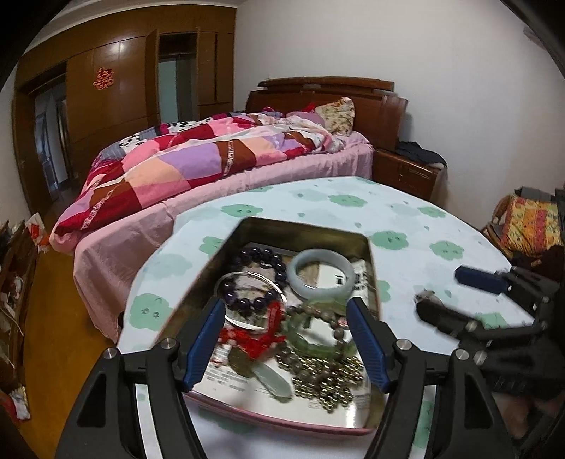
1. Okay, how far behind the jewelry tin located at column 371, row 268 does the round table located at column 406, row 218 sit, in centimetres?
15.0
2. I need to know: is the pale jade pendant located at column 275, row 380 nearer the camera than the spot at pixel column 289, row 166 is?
yes
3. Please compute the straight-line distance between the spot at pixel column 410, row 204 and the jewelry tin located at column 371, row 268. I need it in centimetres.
27.7
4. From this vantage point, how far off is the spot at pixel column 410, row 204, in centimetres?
38.4
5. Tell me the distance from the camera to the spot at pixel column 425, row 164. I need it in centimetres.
127.4
